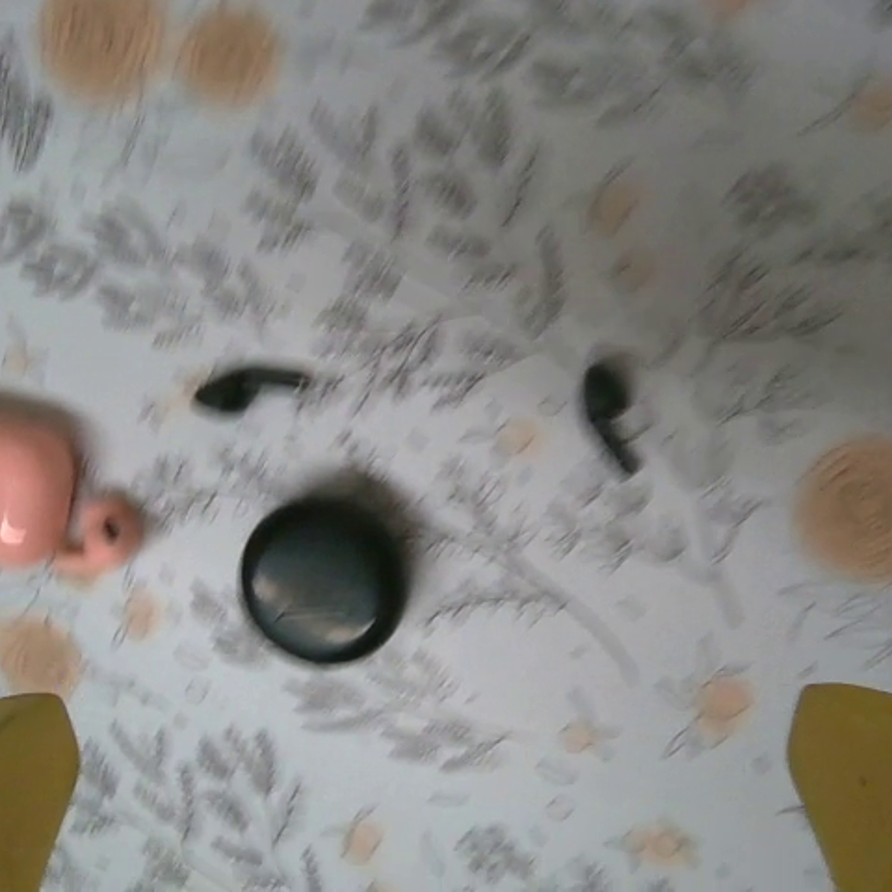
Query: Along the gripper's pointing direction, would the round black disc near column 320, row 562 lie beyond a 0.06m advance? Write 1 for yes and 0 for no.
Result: 1
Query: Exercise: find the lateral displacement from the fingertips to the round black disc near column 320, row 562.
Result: left 0.029m
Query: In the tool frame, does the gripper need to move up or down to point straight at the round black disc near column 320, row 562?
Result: down
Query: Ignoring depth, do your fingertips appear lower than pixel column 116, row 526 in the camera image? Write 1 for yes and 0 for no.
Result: 1
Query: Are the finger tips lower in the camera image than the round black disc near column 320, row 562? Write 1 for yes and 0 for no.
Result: 1
